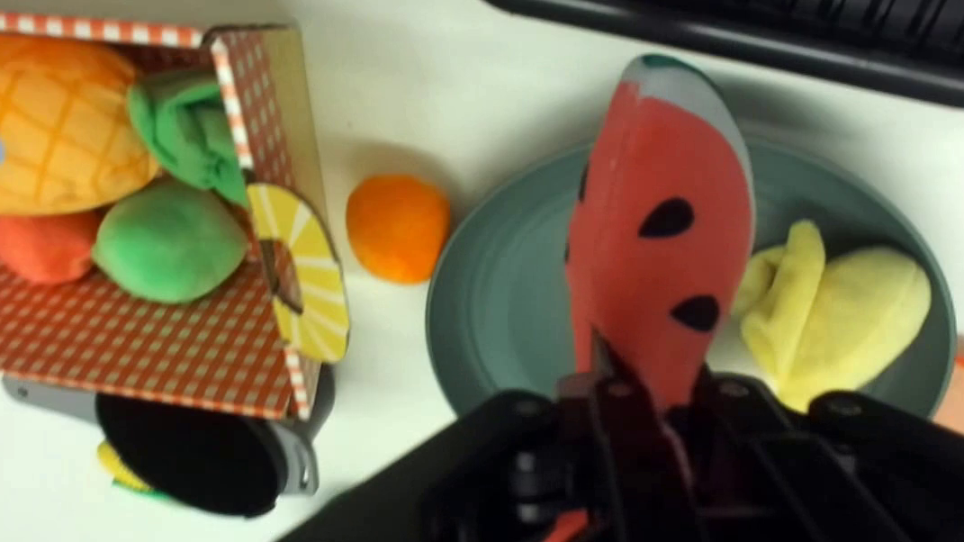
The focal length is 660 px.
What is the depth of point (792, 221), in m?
0.300
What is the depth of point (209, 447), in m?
0.401
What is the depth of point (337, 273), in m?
0.235
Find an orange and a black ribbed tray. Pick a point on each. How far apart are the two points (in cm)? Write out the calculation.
Orange: at (397, 208), depth: about 30.8 cm
Black ribbed tray: at (937, 28), depth: about 25.5 cm
Gap in the image plane: about 22.6 cm
Depth gap = 30.8 - 25.5 = 5.3 cm
Distance = sqrt(gap in the image plane^2 + depth gap^2) = sqrt(22.6^2 + 5.3^2) = 23.2 cm
